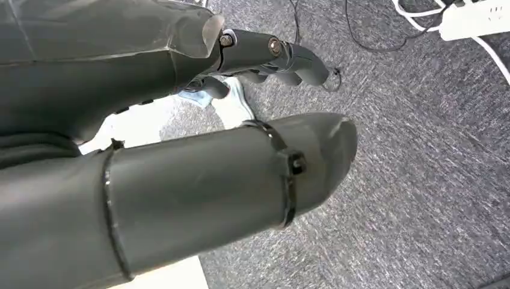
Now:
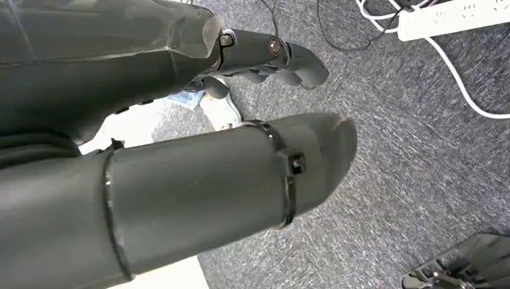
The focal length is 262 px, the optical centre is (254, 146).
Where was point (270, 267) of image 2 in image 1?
[278, 280]
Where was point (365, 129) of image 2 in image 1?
[395, 137]
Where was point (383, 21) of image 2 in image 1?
[421, 19]
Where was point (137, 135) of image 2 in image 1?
[144, 133]
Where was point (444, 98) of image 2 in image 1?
[493, 106]
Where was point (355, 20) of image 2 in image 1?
[388, 17]
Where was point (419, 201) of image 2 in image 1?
[457, 222]
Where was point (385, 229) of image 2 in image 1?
[414, 250]
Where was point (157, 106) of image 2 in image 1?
[167, 104]
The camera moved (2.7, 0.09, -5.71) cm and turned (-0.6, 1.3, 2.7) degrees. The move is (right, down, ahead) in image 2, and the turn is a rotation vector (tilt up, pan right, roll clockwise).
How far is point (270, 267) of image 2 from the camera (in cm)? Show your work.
Match in image 1: (278, 280)
Lens distortion: small
With the camera's turn undone = (278, 280) rotated by (0.6, -1.3, -2.7) degrees = (278, 275)
Shift in x = 278 - 270 = 8 px, too small to triangulate
Depth by eye ≈ 92.7 cm
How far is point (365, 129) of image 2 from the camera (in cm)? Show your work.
Match in image 1: (395, 137)
Lens distortion: small
With the camera's turn undone = (395, 137) rotated by (0.6, -1.3, -2.7) degrees = (387, 128)
Shift in x = 387 - 365 = 22 px
Pixels from centre = 387 - 254 = 133 px
Depth = (focal length · move right - pixels from centre · move ahead) / shift = (262 · 2.7 - 133 · (-5.71)) / 22 = (707.4 - (-759.43)) / 22 = 1466.83 / 22 = 66.7 cm
